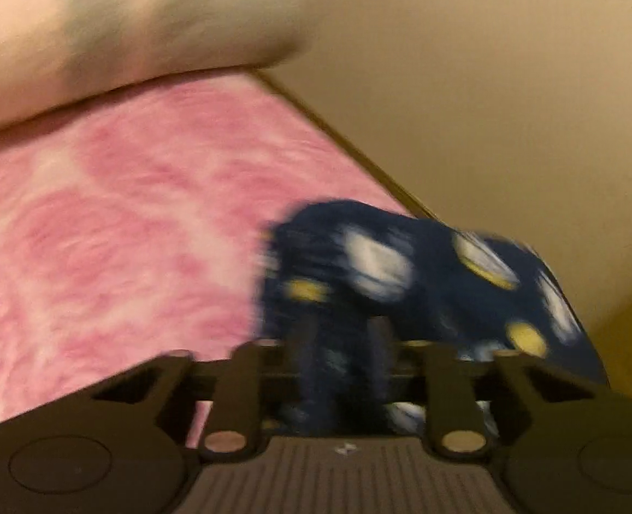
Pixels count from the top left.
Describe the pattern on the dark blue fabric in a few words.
White and yellow patches
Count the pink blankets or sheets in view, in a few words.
Just one
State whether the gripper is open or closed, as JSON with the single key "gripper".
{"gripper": "open"}
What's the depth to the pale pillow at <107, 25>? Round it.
28 centimeters.
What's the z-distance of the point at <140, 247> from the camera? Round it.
26 centimeters.
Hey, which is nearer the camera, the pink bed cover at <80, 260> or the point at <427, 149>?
The pink bed cover at <80, 260>.
